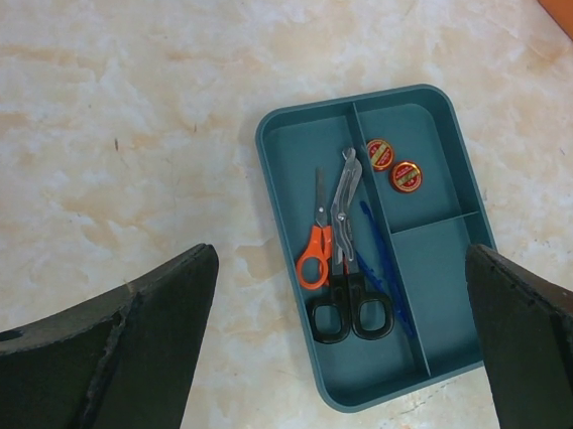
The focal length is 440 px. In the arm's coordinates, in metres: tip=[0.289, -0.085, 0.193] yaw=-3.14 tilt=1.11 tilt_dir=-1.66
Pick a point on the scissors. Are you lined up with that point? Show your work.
Scissors: pixel (348, 296)
Where the gripper would land, going straight down: (294, 280)
Error right in the picture ≈ 0.040 m
Error up in the picture ≈ -0.009 m
Picture right, in the arm's axes = (cos(yaw), sin(yaw)) = (cos(-3.14), sin(-3.14)) = (-1.000, -0.002)
Picture up, in the arm's axes = (-sin(yaw), cos(yaw)) = (0.002, -1.000)
Move = error right * picture right + error up * picture up = 0.040 * (-1.000, -0.002) + (-0.009) * (0.002, -1.000) = (-0.040, 0.009) m
Target = tip + move = (0.289, -0.085) + (-0.040, 0.009) = (0.249, -0.076) m
Length of the move = sqrt((-0.040)^2 + 0.009^2) = 0.041 m
Lined up (within 0.02 m)? 0.041 >= 0.02, so no
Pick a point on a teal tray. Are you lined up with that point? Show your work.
Teal tray: pixel (431, 220)
Where the gripper would land, going straight down: (294, 280)
Error right in the picture ≈ 0.110 m
Error up in the picture ≈ 0.052 m
Picture right, in the arm's axes = (cos(yaw), sin(yaw)) = (cos(-3.14), sin(-3.14)) = (-1.000, -0.002)
Picture up, in the arm's axes = (-sin(yaw), cos(yaw)) = (0.002, -1.000)
Move = error right * picture right + error up * picture up = 0.110 * (-1.000, -0.002) + 0.052 * (0.002, -1.000) = (-0.110, -0.052) m
Target = tip + move = (0.289, -0.085) + (-0.110, -0.052) = (0.179, -0.137) m
Length of the move = sqrt((-0.110)^2 + (-0.052)^2) = 0.122 m
Lined up (within 0.02 m)? 0.122 >= 0.02, so no
